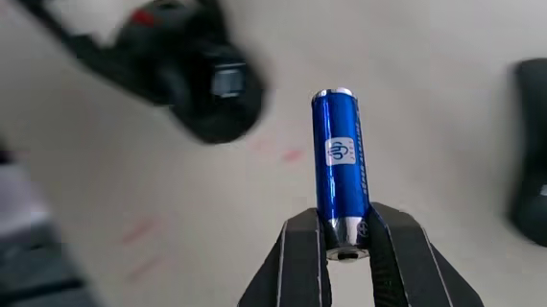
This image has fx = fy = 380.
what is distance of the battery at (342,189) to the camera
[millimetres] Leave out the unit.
98
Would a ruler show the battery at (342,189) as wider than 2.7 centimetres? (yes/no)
No
